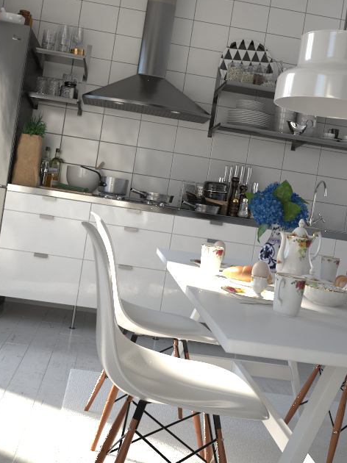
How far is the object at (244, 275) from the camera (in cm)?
205.0
